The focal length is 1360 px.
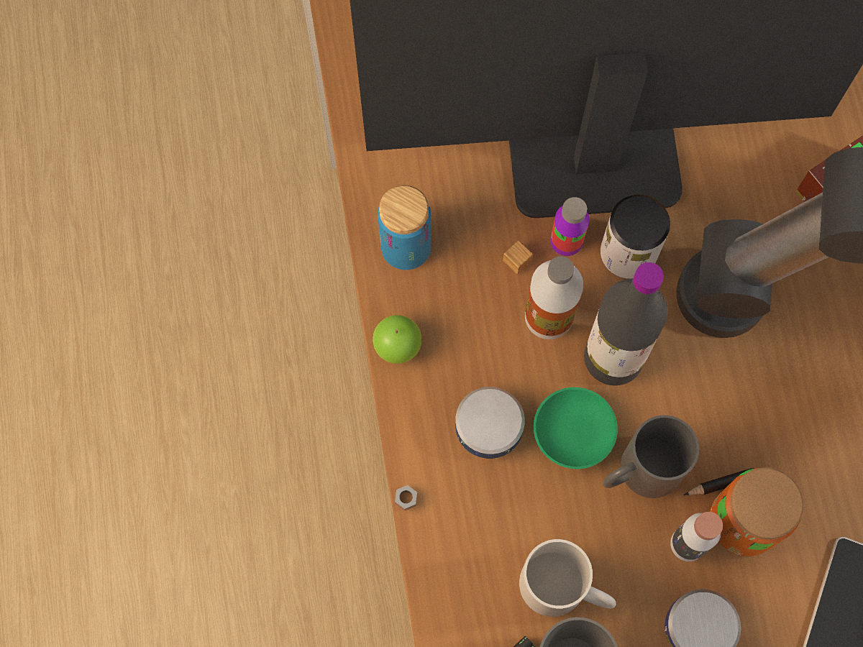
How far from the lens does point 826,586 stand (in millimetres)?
1632

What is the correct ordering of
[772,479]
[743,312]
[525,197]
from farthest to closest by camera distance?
[525,197]
[743,312]
[772,479]

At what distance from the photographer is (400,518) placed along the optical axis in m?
1.67

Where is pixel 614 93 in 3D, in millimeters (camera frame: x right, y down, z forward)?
(213, -268, 1584)

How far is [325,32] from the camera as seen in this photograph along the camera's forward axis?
1875mm

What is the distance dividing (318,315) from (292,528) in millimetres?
388

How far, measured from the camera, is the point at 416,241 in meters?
1.67

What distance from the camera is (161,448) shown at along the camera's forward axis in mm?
2392

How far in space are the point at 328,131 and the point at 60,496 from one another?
0.79m

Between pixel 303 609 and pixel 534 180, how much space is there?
3.001ft

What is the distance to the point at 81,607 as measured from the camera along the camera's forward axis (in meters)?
2.31

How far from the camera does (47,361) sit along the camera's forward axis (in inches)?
96.11

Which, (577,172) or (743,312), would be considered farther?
(577,172)

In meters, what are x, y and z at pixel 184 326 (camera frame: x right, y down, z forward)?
(-0.446, 0.005, 2.461)

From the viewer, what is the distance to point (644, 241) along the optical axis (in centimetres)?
166.0

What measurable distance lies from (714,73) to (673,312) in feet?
1.02
